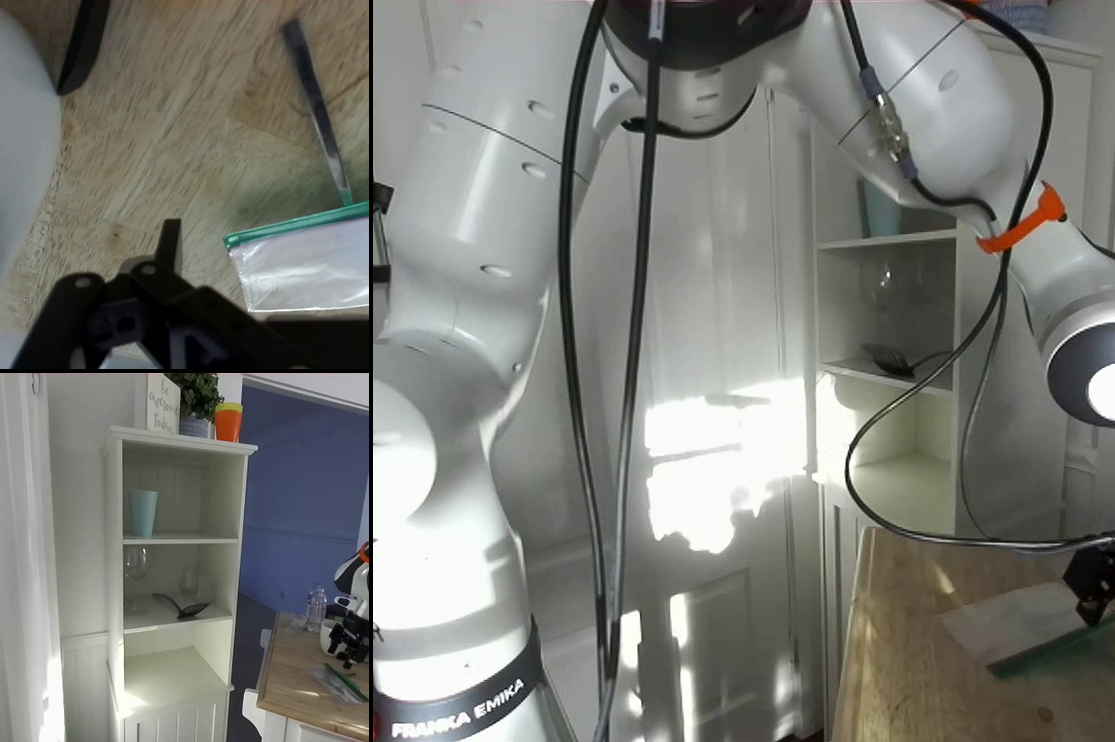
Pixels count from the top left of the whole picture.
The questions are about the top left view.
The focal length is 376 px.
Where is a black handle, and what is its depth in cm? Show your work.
Pixel: (85, 49)
Opposite edges: (68, 42), (98, 51)
Apparent span = √((98 − 68)² + (51 − 42)²) = 31 px
Real span ≈ 1.2 cm
Distance = focal length × real span ÷ apparent span = 376 × 1.2 ÷ 31 = 14.6 cm
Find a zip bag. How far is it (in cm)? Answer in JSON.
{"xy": [318, 261], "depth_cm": 21.7}
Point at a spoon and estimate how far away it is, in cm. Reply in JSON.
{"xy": [319, 109], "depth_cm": 16.4}
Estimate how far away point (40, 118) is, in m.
0.127
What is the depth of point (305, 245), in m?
0.208
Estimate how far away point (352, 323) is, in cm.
9.4
